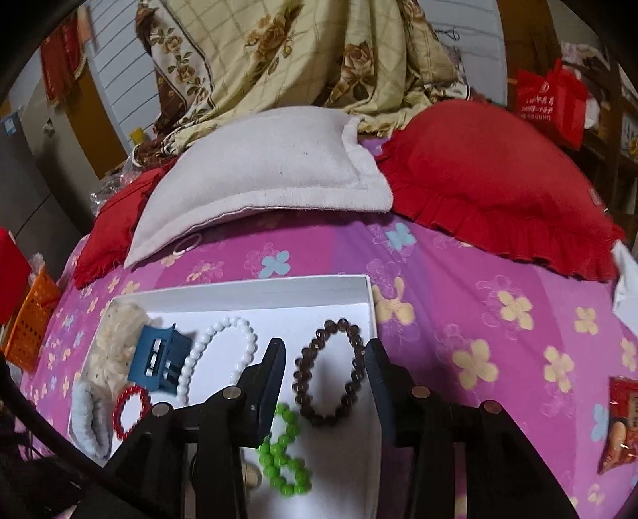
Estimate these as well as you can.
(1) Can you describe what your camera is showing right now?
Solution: My black gripper is over a shallow tray of beaded bracelets and hair accessories, which sits on a flowery purple bedsheet with pillows behind it.
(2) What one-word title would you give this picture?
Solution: Accessories
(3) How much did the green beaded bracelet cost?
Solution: I can't tell its price from the photo.
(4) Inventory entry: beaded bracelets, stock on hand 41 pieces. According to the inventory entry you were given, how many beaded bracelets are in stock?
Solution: The entry lists 41 pieces in stock.
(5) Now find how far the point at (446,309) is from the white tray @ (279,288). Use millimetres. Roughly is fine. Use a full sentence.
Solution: In the real scene, the white tray @ (279,288) and the point at (446,309) are separated by 139 mm, point to point.
